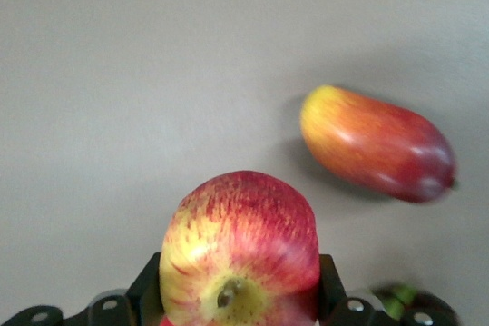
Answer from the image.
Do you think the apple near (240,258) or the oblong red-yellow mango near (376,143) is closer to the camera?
Pretty sure it's the apple.
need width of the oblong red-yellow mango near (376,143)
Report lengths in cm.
6.0 centimeters wide.
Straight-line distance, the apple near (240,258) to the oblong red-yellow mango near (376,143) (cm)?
approx 14.7 centimeters
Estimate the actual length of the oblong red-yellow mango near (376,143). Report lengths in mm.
It's 116 millimeters long.
